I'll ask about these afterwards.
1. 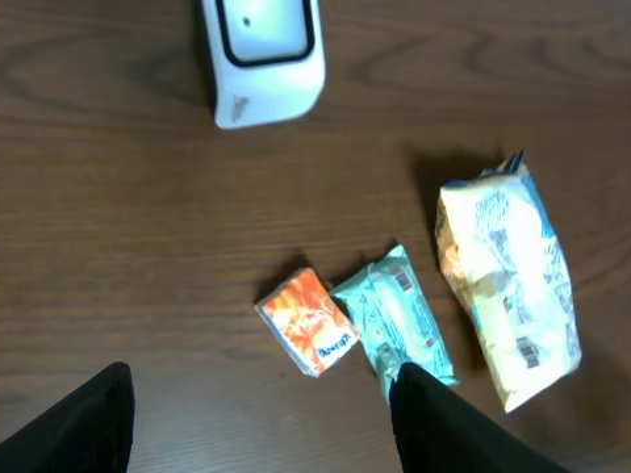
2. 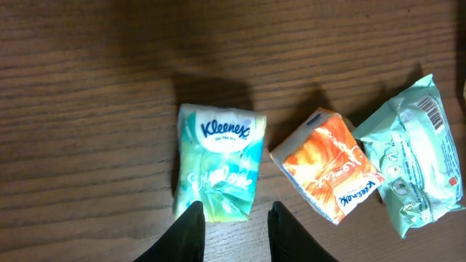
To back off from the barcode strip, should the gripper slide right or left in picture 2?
Left

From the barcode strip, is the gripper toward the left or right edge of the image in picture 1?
Left

